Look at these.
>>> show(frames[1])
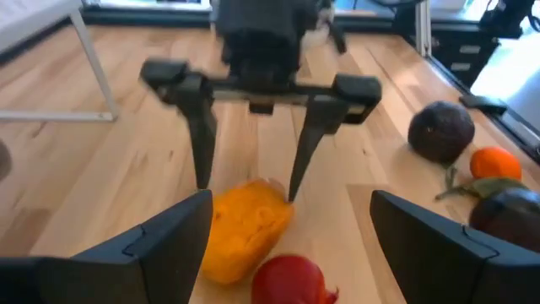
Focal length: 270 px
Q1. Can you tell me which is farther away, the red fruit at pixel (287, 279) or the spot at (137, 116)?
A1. the spot at (137, 116)

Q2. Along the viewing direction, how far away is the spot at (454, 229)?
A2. 71 millimeters

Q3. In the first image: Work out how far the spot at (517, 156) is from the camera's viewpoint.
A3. 321 millimeters

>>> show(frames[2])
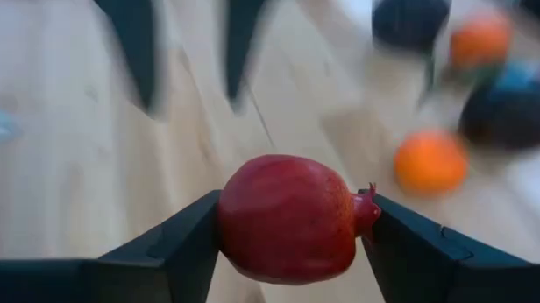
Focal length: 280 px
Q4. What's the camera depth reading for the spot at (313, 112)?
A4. 245 millimeters

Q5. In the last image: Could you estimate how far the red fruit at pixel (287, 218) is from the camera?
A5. 87 millimeters

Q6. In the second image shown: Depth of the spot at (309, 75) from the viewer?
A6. 265 millimeters

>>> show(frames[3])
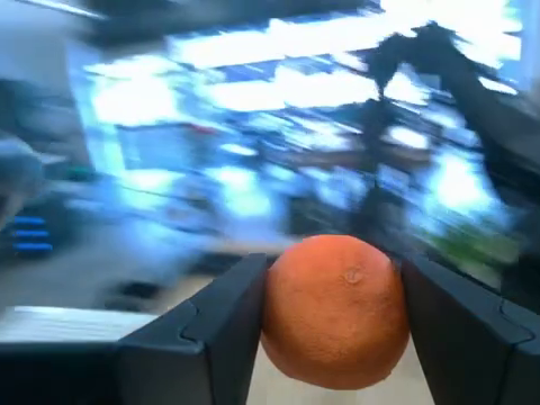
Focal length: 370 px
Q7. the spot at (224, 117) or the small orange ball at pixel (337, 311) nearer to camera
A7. the small orange ball at pixel (337, 311)

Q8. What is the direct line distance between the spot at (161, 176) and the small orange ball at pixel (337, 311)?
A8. 3862 millimeters

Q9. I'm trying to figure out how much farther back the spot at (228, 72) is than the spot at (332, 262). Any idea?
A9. 3364 millimeters

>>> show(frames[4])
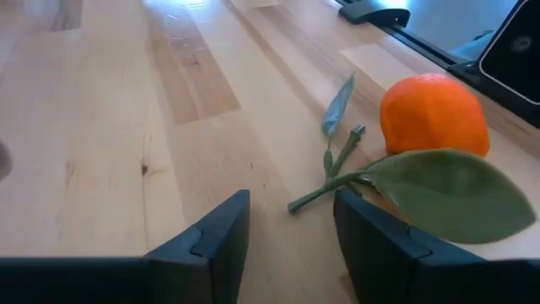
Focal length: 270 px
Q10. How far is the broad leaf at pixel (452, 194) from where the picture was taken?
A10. 89 millimeters

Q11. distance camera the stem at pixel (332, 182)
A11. 109 millimeters

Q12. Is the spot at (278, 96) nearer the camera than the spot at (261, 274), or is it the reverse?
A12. the spot at (261, 274)

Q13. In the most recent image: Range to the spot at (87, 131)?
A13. 130 millimeters

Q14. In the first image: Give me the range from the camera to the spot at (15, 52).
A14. 464 millimeters

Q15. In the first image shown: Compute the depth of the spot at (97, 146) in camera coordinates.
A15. 303 millimeters

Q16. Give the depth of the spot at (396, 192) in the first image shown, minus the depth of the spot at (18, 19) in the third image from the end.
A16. -80 millimeters

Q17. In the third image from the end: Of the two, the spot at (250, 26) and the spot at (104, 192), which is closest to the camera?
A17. the spot at (250, 26)

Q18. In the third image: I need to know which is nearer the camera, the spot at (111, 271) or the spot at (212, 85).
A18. the spot at (111, 271)

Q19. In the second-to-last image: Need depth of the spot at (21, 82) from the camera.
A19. 3644 millimeters

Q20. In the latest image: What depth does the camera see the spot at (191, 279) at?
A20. 46 millimeters

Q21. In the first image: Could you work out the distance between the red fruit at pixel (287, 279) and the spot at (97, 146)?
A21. 260 millimeters

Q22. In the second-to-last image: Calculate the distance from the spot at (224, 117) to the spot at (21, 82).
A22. 1930 millimeters

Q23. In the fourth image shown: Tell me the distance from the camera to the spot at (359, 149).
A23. 124 millimeters

